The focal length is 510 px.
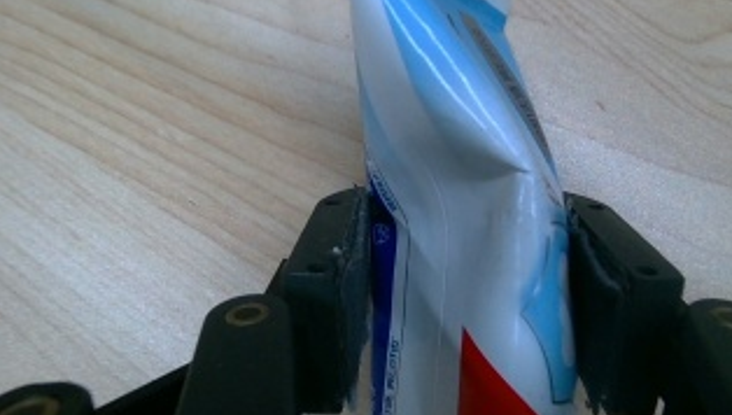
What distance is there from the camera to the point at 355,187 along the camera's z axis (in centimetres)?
10.7

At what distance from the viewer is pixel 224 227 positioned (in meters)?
0.116

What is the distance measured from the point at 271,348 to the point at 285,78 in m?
0.073

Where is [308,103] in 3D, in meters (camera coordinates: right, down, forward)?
(-0.013, -0.024, 0.119)

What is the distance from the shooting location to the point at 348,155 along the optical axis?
11.6 centimetres

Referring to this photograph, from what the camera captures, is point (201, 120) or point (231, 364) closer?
point (231, 364)

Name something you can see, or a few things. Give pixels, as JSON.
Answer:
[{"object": "toothpaste tube", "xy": [453, 166]}]

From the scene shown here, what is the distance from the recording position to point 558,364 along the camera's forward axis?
5.9cm

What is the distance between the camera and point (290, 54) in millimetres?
120

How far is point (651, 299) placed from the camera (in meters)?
0.067

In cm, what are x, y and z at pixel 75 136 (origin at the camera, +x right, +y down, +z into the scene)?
(-6.5, -1.6, 12.1)

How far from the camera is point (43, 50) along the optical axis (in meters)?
0.124

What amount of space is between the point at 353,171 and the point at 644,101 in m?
0.071

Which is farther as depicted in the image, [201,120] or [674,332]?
[201,120]

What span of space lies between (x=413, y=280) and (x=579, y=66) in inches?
2.95

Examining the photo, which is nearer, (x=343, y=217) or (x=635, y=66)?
(x=343, y=217)

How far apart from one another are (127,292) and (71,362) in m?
0.018

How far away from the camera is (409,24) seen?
0.064 m
